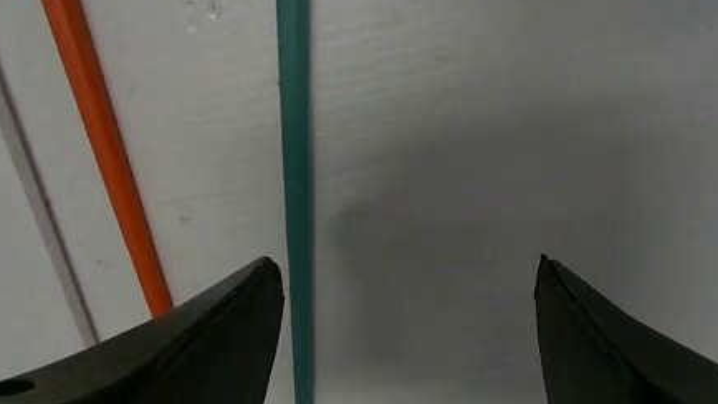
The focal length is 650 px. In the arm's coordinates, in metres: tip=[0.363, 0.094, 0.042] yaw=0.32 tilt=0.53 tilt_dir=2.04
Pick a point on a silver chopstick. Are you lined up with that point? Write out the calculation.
Silver chopstick: pixel (5, 128)
Going straight down, the gripper lands at: (420, 230)
Gap right in the image ≈ -0.110 m
Gap up in the image ≈ 0.026 m
Image right, in the arm's axes = (cos(yaw), sin(yaw)) = (cos(0.32), sin(0.32)) = (0.949, 0.315)
Image up, in the arm's axes = (-sin(yaw), cos(yaw)) = (-0.315, 0.949)
Move = gap right * image right + gap up * image up = -0.110 * (0.949, 0.315) + 0.026 * (-0.315, 0.949) = (-0.113, -0.010) m
Goal = tip + move = (0.363, 0.094) + (-0.113, -0.010) = (0.250, 0.084) m
Distance to move = sqrt((-0.113)^2 + (-0.010)^2) = 0.113 m
Lined up (within 0.02 m)? 0.113 >= 0.02, so no
